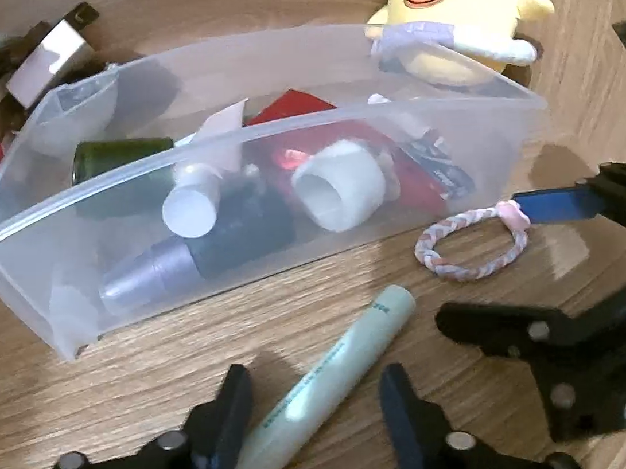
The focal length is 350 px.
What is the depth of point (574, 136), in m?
0.28
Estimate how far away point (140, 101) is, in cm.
19.6
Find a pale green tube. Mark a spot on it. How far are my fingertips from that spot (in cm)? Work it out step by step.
Where the fingertips would meet: at (316, 377), depth ≈ 13.1 cm
Pale green tube: at (309, 404), depth ≈ 11.0 cm
Forward = object depth - fingertip depth = 11.0 - 13.1 = -2.1 cm
Right of the fingertips ≈ -0.2 cm
Down from the fingertips ≈ 0.4 cm
Distance = √(forward² + right² + down²) = √((-2.1)² + (-0.2)² + 0.4²) = 2.1 cm
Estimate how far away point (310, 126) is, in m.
0.10
